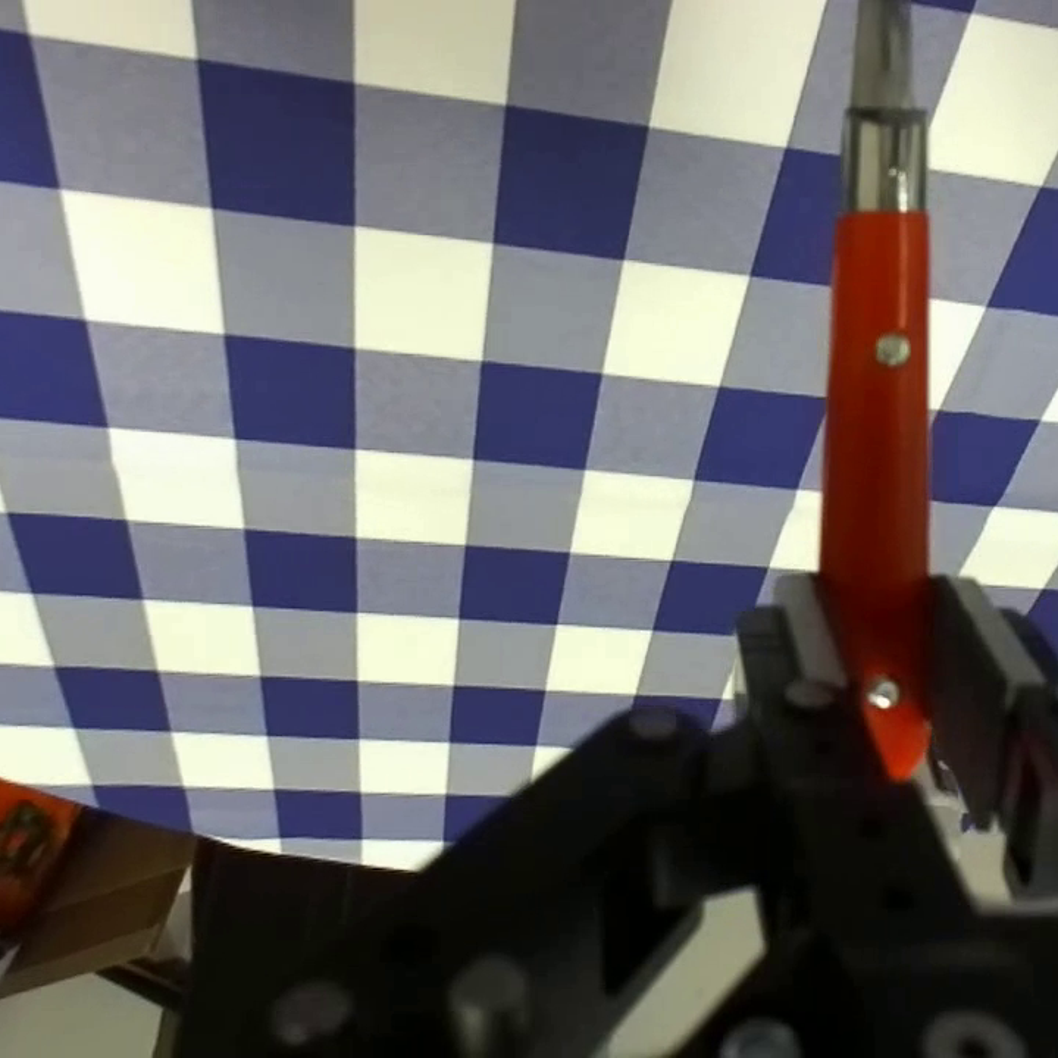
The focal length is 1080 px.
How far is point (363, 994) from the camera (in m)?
0.084
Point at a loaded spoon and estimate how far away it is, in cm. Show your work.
Location: (875, 390)
Endpoints: (828, 390), (929, 390)
Span in the image = 929 − 828 = 101 px
Real span ≈ 1.5 cm
Distance from the camera = focal length × real span ÷ span in the image = 1080 × 1.5 ÷ 101 = 16.0 cm
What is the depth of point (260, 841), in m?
0.546
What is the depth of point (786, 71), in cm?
29.6
